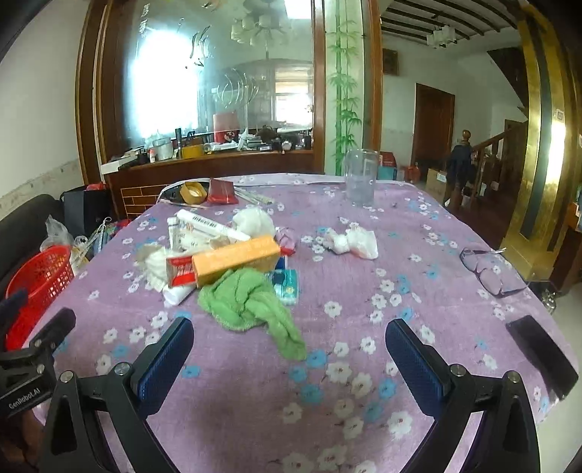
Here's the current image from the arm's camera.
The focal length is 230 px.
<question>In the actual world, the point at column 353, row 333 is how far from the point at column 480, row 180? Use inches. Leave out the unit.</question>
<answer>134.4</answer>
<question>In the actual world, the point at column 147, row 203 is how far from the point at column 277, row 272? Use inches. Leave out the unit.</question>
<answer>43.1</answer>
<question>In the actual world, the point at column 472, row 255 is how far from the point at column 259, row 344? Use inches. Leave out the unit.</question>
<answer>17.1</answer>
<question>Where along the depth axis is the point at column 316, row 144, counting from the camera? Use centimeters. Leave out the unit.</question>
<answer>94.9</answer>
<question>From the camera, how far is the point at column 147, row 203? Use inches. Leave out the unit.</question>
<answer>42.0</answer>
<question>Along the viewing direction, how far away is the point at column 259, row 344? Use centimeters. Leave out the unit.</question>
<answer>22.4</answer>
